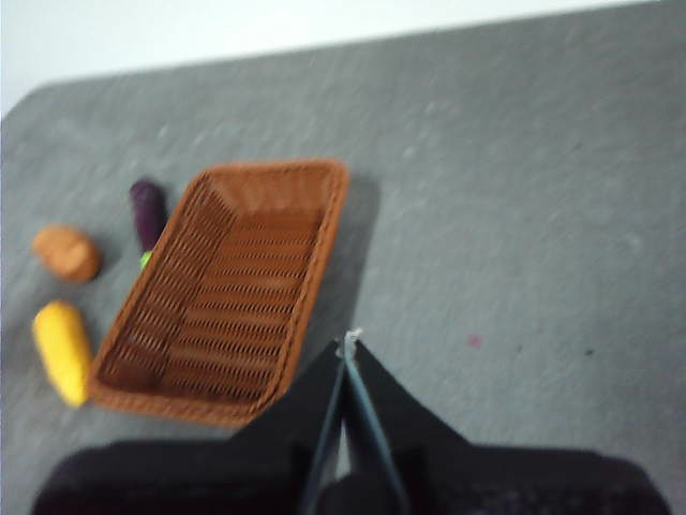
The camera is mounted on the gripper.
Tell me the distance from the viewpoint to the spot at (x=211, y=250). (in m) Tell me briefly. The spot at (x=211, y=250) has a depth from the camera of 0.549 meters.
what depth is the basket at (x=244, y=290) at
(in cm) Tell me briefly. From where the picture was taken, the basket at (x=244, y=290) is about 50.8 centimeters away.
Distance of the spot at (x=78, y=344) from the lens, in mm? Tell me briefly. The estimated depth of the spot at (x=78, y=344) from the camera is 502 millimeters.
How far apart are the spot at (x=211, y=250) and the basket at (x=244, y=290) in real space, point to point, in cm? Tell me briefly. The basket at (x=244, y=290) lies at a distance from the spot at (x=211, y=250) of about 7.5 centimeters.
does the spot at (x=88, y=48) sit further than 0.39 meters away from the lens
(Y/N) Y
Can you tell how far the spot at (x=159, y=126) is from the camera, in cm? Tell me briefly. From the lens, the spot at (x=159, y=126) is about 74.8 centimeters away.
